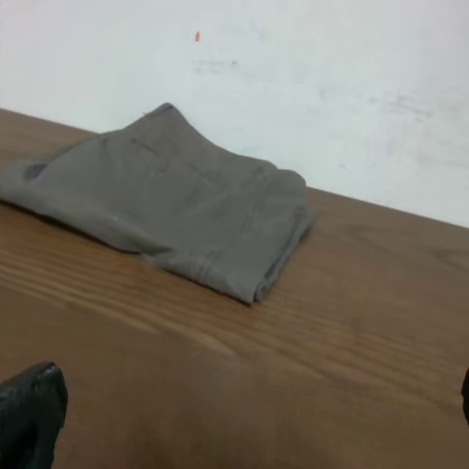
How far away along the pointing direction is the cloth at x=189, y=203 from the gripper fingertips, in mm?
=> Close to 342 mm.
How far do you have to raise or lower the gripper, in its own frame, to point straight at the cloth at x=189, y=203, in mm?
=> Shift 93 mm down.
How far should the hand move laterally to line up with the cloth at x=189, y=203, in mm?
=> I'd say 80 mm left.
